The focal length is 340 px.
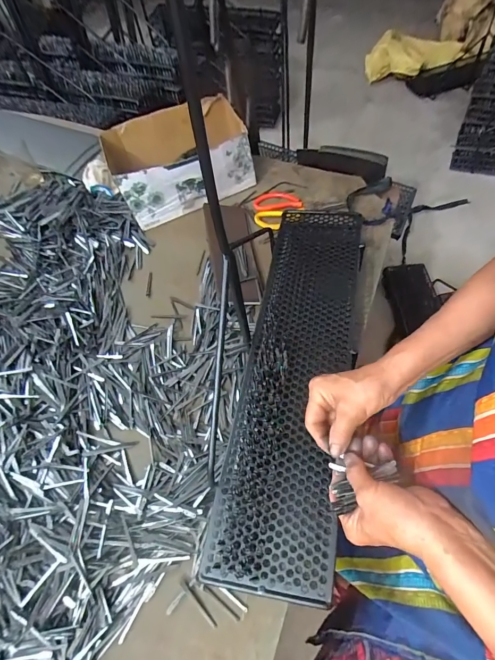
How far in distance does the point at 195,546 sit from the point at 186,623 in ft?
0.264

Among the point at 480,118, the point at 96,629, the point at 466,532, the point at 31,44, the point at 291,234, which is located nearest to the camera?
the point at 466,532

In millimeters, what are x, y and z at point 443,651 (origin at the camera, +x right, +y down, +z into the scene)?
(193, 317, 274)

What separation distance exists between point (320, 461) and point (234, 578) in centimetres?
15.7

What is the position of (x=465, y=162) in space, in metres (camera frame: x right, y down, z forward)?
(0.949, -0.693, 1.491)

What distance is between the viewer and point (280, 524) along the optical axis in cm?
35.2

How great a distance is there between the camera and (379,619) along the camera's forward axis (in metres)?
0.331

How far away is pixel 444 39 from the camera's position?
1.874 meters

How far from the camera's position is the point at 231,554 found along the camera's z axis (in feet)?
1.125

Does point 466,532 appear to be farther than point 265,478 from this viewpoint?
No

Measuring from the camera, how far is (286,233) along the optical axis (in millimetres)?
617

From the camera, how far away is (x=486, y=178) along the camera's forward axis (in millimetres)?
1441

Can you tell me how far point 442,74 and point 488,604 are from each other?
2.399 meters

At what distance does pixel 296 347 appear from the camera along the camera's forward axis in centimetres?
48.3

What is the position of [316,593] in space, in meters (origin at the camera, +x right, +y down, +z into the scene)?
(0.072, 0.275, 0.309)

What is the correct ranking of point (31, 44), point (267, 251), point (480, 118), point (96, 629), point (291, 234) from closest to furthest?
point (96, 629) → point (291, 234) → point (267, 251) → point (480, 118) → point (31, 44)

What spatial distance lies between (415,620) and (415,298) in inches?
42.28

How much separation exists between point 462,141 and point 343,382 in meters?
1.606

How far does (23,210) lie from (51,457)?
61.6 centimetres

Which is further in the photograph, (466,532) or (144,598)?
(144,598)

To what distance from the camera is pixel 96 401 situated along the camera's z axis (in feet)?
1.829

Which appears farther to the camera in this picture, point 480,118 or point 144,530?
point 480,118

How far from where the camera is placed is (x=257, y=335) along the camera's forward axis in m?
0.502
